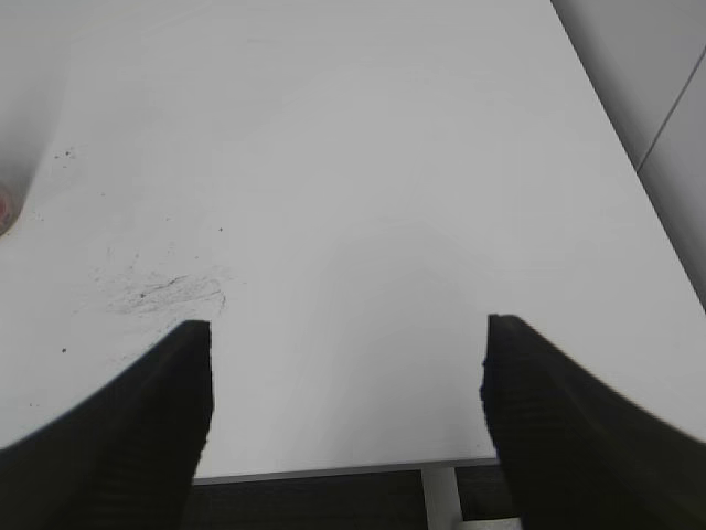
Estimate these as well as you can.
distance from camera to the bottle @ x=6, y=209? The depth is 43.9 cm.
In this picture, how far from the camera is the spot at pixel x=17, y=201? Somewhere near 45.5 cm.
How far is the spot at pixel x=583, y=60 from me, looking through this camera? The spot at pixel x=583, y=60 sits about 58.9 cm away.
closer one? the spot at pixel x=171, y=481 / the spot at pixel x=261, y=359 Should be the spot at pixel x=171, y=481.
From where the camera is, is the spot at pixel x=456, y=426 the more distant one compared to the spot at pixel x=342, y=170? Yes or no? no
Could you check if the spot at pixel x=383, y=187 is closer to the camera than 70 cm? Yes or no? yes
